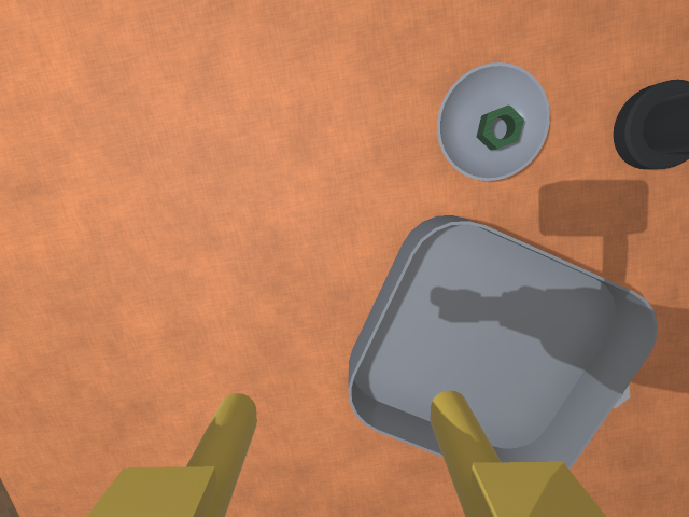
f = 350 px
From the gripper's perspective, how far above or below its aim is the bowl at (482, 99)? Up 6.7 inches
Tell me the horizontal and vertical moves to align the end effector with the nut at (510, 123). Right 7.1 inches / up 5.7 inches
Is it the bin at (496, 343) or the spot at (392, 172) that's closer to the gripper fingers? The spot at (392, 172)
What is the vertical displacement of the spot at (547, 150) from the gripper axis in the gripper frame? Up 4.7 inches
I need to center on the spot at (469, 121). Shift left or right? Right
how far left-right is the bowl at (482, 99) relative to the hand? Right 6.0 inches
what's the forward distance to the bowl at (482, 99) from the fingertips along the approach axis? Roughly 11.5 inches
